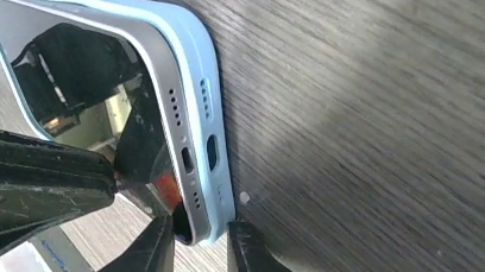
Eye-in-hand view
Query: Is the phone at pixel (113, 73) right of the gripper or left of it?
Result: Confirmed: left.
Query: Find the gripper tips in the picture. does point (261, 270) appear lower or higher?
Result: Point (261, 270) is lower in the picture.
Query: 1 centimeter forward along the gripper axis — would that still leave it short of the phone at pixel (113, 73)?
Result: Yep.
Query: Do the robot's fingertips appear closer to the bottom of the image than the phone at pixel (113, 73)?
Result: Yep.
